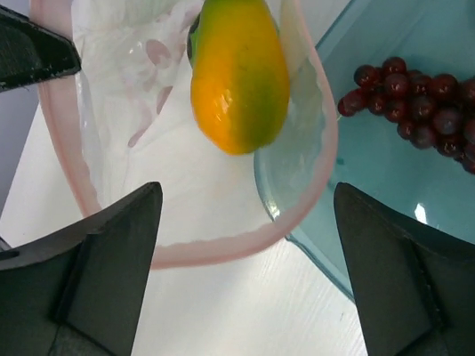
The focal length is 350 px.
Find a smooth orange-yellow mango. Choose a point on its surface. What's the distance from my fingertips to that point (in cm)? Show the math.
Where the fingertips would meet: at (246, 191), depth ≈ 14.9 cm
Smooth orange-yellow mango: at (240, 75), depth ≈ 20.5 cm
Ahead = object depth - fingertip depth = 20.5 - 14.9 = 5.6 cm
Right of the fingertips ≈ -0.4 cm
Down from the fingertips ≈ -6.1 cm
Total distance = √(ahead² + right² + down²) = √(5.6² + (-0.4)² + (-6.1)²) = 8.3 cm
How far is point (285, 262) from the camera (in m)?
0.363
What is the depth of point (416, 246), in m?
0.081
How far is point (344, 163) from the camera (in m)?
0.343
